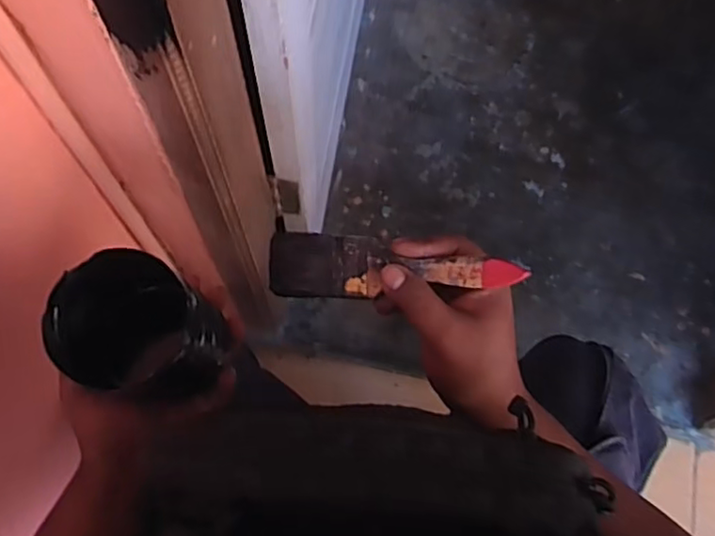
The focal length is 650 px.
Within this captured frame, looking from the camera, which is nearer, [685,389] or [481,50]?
[685,389]

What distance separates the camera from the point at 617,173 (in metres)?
1.240

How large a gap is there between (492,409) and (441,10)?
1160mm

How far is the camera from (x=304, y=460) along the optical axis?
344 millimetres

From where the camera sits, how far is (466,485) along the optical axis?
0.338 metres

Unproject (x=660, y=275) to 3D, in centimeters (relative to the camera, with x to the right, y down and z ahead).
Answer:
(54.4, 1.3, 114.0)

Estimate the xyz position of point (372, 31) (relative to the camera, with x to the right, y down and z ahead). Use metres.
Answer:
(0.031, -0.496, 1.365)

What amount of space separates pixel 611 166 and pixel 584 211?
124 mm

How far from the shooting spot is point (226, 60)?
1.880ft

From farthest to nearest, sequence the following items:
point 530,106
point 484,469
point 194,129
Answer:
1. point 530,106
2. point 194,129
3. point 484,469

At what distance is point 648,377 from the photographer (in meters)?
1.055

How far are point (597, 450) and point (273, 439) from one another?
1.267 feet

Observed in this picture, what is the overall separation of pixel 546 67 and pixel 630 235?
0.402 meters

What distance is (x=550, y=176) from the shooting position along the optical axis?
122.3 cm

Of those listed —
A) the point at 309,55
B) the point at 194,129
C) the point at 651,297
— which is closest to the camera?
the point at 194,129

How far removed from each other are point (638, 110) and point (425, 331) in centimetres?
108.9

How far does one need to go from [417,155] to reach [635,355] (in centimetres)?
53.6

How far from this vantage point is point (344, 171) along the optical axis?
48.73 inches

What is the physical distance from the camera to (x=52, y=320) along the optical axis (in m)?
0.406

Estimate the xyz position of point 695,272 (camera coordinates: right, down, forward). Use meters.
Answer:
(0.604, 0.008, 1.131)

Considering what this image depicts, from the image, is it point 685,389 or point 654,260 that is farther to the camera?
point 654,260

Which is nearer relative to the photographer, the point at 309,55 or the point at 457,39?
the point at 309,55

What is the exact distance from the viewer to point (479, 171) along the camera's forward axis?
1.232 m
